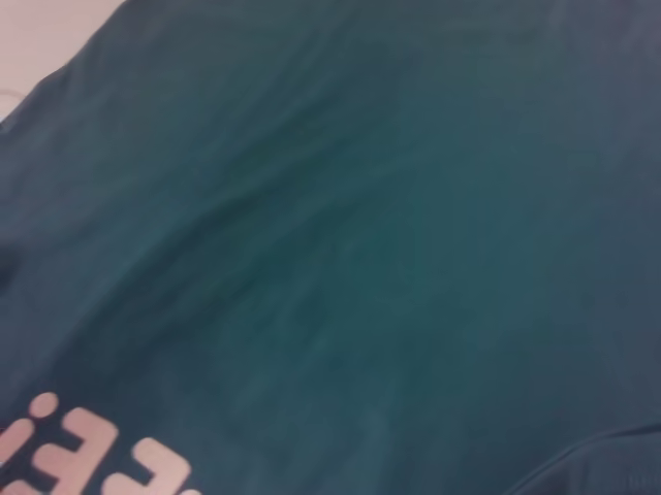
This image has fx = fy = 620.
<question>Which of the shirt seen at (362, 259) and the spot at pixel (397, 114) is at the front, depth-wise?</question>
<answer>shirt seen at (362, 259)</answer>
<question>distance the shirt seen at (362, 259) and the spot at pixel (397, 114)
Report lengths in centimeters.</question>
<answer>13</answer>
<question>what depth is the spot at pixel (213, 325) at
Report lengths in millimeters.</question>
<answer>341</answer>
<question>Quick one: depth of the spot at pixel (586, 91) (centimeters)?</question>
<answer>43</answer>
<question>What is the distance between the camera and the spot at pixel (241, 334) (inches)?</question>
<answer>13</answer>
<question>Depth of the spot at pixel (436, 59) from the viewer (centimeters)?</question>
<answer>47</answer>
